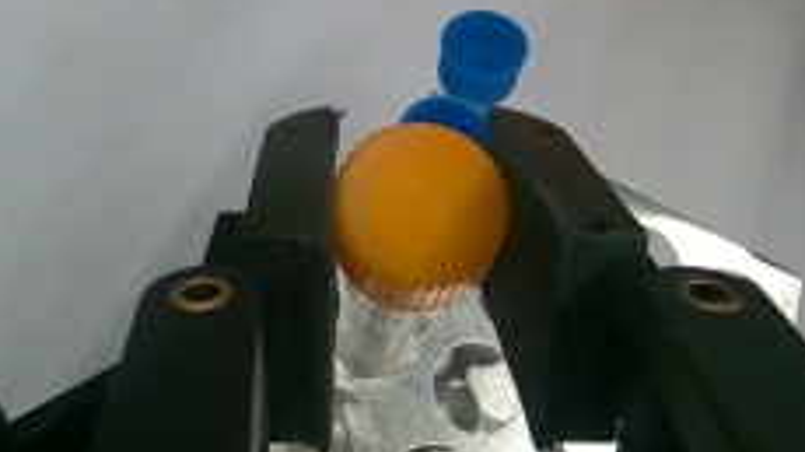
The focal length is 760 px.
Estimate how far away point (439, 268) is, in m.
0.09
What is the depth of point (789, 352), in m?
0.06
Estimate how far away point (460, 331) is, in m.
0.17
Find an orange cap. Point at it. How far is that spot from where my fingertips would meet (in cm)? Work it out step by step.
Where the fingertips would meet: pixel (409, 166), depth ≈ 11.2 cm
Orange cap: pixel (418, 187), depth ≈ 9.0 cm
Forward = object depth − fingertip depth = 9.0 − 11.2 = -2.2 cm
Right of the fingertips ≈ -0.1 cm
Down from the fingertips ≈ 0.1 cm
Total distance = √(forward² + right² + down²) = √((-2.2)² + (-0.1)² + 0.1²) = 2.2 cm
